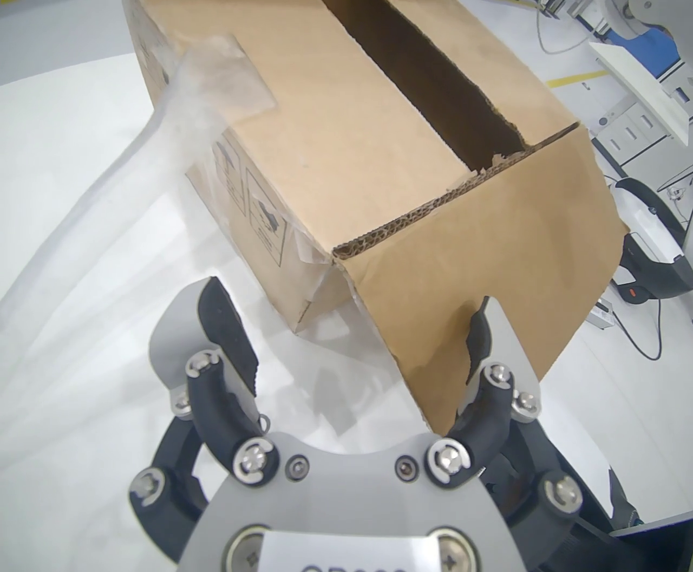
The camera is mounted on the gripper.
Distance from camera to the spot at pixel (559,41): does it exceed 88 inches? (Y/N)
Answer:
Y.
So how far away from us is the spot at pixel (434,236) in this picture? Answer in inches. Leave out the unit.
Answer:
4.7
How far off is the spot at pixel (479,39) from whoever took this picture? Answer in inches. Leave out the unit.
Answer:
8.8
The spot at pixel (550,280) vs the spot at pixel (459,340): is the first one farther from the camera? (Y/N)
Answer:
Y.
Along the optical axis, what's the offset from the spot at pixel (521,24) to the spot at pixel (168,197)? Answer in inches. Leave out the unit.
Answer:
-97.2
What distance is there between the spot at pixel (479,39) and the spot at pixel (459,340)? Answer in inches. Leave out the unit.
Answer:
11.0
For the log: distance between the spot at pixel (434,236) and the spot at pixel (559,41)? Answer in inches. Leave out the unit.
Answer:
194.9
